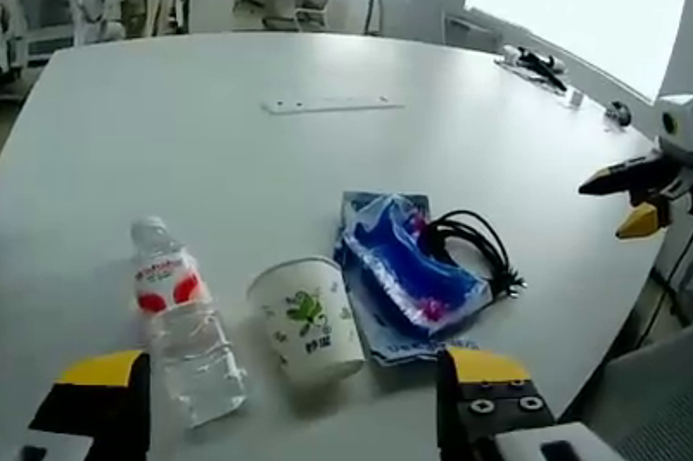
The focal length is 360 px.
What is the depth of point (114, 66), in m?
0.73
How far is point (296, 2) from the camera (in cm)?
337.5
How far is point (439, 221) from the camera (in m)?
0.37
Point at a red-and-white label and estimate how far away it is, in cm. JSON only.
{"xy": [170, 280], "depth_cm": 23.1}
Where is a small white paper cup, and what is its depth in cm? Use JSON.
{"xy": [301, 301], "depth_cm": 23.3}
